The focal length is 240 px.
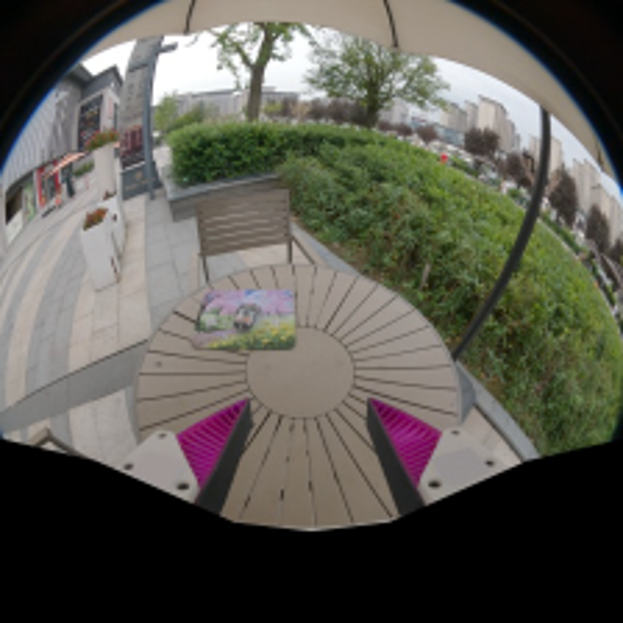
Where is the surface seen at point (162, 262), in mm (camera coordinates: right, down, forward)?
(-1531, -490, 2129)

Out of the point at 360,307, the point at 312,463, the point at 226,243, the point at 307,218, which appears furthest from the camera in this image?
the point at 307,218

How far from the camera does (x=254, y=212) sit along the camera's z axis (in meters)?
1.170

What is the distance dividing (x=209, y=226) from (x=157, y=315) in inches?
39.61

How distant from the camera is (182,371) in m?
0.509

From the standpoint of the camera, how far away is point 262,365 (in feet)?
1.817

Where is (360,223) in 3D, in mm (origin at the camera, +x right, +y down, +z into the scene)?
(489, -875, 2321)

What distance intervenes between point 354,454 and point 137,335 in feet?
5.762

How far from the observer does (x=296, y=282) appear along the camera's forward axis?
0.784m

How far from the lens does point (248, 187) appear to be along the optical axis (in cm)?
310.8

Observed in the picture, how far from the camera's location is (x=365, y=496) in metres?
0.351

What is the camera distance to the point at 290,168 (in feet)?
8.767

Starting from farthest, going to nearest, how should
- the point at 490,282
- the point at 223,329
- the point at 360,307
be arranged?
the point at 490,282, the point at 360,307, the point at 223,329

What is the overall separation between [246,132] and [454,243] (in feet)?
10.197

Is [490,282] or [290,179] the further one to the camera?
[290,179]

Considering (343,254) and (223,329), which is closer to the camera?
(223,329)

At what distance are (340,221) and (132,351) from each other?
2.329m

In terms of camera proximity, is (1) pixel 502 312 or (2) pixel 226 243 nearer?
(2) pixel 226 243

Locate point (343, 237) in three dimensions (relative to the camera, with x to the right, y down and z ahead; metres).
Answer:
(0.337, -0.774, 2.501)

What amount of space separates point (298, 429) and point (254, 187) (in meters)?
3.479

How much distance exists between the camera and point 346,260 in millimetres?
2318

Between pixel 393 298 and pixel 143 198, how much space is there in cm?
503.7

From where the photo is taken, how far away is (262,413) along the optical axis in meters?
0.469
